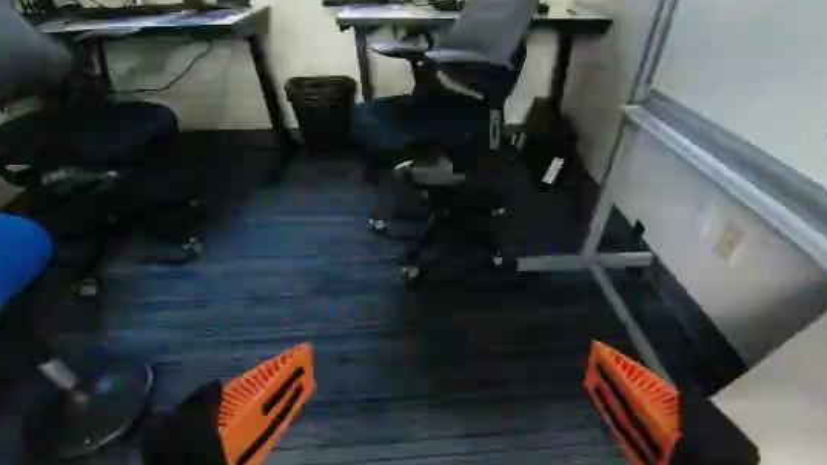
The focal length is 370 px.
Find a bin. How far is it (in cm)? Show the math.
Pixel: (322, 114)
Edges: (321, 76), (321, 154)
Size in pixels = 154 - 76 = 78 px
Actual size ≈ 42.6 cm
Depth = focal length * actual size / size in pixels = 370 * 42.6 / 78 = 202.1 cm
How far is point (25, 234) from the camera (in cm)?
69.8
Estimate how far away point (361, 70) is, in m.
2.03
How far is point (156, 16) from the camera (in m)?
1.61
